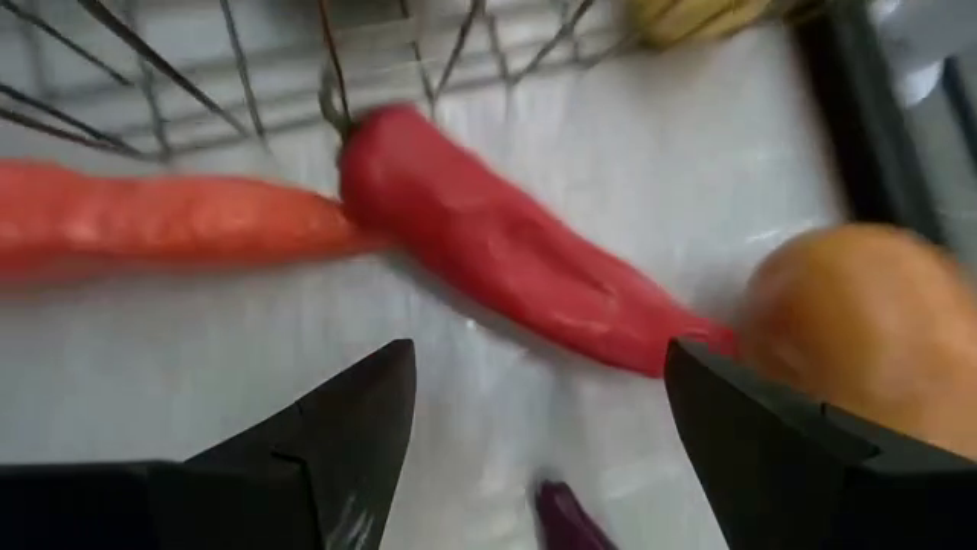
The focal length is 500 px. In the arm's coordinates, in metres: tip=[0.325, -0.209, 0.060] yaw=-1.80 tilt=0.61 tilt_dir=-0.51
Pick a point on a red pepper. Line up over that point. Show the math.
Red pepper: at (504, 251)
Where the gripper would land: (487, 370)
Offset right in the image ≈ -0.002 m
Offset up in the image ≈ 0.034 m
Image right, in the arm's axes = (cos(yaw), sin(yaw)) = (cos(-1.80), sin(-1.80)) = (-0.227, -0.974)
Image up, in the arm's axes = (-sin(yaw), cos(yaw)) = (0.974, -0.227)
Move = offset right × image right + offset up × image up = -0.002 × (-0.227, -0.974) + 0.034 × (0.974, -0.227) = (0.034, -0.006) m
Goal = tip + move = (0.325, -0.209) + (0.034, -0.006) = (0.359, -0.215) m
Distance to move = √(0.034² + (-0.006)²) = 0.035 m
Already lined up (within 0.02 m)? 0.035 ≥ 0.02, so no
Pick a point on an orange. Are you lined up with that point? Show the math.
Orange: at (877, 336)
Where the gripper would land: (487, 370)
Offset right in the image ≈ 0.097 m
Offset up in the image ≈ 0.008 m
Image right, in the arm's axes = (cos(yaw), sin(yaw)) = (cos(-1.80), sin(-1.80)) = (-0.227, -0.974)
Image up, in the arm's axes = (-sin(yaw), cos(yaw)) = (0.974, -0.227)
Move = offset right × image right + offset up × image up = 0.097 × (-0.227, -0.974) + 0.008 × (0.974, -0.227) = (-0.014, -0.096) m
Goal = tip + move = (0.325, -0.209) + (-0.014, -0.096) = (0.311, -0.305) m
Distance to move = √((-0.014)² + (-0.096)²) = 0.097 m
Lined up (within 0.02 m)? 0.097 ≥ 0.02, so no
